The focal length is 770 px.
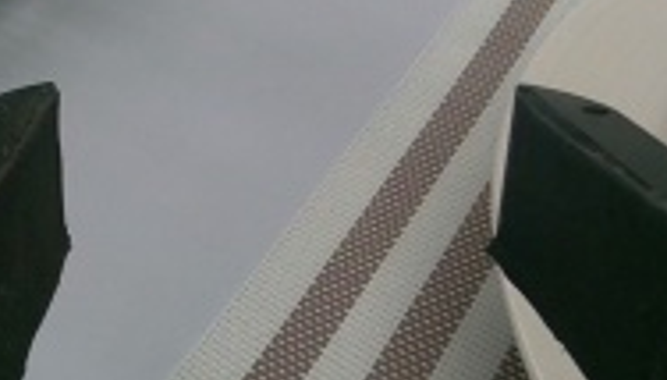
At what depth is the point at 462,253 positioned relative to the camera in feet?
0.650

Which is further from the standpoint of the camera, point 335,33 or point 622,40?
point 335,33

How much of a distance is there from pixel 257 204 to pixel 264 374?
0.048 metres

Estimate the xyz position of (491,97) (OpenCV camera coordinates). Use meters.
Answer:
(0.044, -0.027, 0.228)

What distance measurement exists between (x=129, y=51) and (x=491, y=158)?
0.120 metres

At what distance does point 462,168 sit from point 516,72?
0.040m

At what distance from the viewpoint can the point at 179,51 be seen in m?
0.247

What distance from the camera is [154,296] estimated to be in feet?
0.640

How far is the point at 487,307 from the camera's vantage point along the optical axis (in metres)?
0.190

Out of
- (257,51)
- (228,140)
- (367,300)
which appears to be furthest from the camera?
(257,51)

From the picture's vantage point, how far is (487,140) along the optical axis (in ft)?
0.721

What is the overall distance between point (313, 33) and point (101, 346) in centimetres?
11.9

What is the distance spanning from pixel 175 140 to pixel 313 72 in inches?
1.88

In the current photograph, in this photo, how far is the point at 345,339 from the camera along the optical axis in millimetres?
186

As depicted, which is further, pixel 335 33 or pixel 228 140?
pixel 335 33

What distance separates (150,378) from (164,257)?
0.107 ft

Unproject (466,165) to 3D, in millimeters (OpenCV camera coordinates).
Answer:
(34, -7, 214)

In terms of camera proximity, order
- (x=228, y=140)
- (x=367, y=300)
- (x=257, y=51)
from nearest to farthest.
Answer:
(x=367, y=300), (x=228, y=140), (x=257, y=51)

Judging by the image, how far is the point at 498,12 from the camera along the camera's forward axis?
0.249 metres

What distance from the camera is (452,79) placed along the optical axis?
0.233 meters

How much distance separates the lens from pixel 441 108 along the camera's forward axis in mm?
226

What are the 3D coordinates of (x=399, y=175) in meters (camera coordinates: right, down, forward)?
(0.017, -0.004, 0.213)

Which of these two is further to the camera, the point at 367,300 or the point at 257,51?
the point at 257,51
